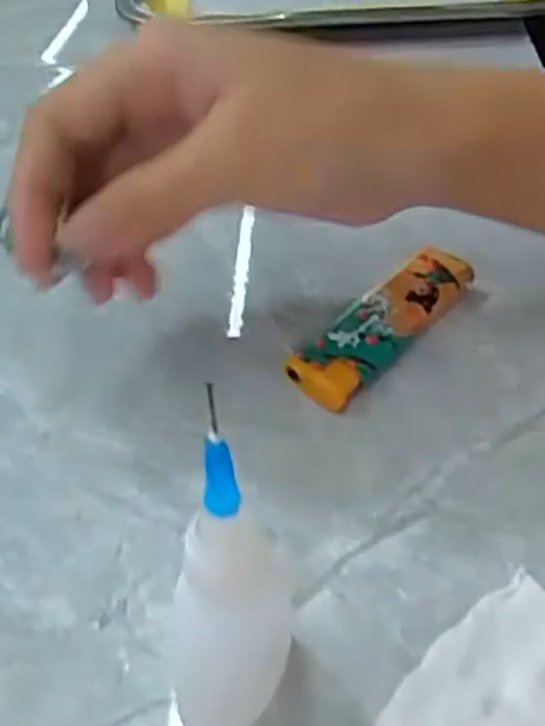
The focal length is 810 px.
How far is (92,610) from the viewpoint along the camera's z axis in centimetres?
20.5

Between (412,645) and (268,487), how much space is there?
56 mm

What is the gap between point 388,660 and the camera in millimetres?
197

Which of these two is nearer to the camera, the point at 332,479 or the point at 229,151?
the point at 229,151

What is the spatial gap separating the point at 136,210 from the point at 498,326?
134 mm

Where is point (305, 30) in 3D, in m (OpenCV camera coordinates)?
(0.018, -0.180, 0.426)

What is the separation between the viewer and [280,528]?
22.1 centimetres

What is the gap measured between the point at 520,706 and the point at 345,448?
0.262 ft

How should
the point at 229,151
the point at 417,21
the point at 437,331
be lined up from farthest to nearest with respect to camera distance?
the point at 417,21, the point at 437,331, the point at 229,151

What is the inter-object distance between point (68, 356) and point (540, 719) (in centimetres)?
16.9

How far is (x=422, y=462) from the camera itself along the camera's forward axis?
23.6cm

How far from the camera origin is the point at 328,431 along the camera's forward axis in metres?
0.24

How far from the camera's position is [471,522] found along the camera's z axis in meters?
0.22

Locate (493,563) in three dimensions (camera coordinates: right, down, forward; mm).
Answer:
(56, 51, 214)

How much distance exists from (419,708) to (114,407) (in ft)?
0.40

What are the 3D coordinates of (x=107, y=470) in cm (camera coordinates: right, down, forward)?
(-4.8, 3.1, 23.4)

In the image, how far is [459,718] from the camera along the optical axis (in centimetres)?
18.7

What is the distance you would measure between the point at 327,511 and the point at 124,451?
62mm

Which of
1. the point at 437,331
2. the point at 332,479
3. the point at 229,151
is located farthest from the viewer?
the point at 437,331

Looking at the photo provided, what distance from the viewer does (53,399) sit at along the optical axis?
253 millimetres

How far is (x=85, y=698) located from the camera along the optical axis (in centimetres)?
19.0

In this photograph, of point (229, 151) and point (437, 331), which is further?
point (437, 331)
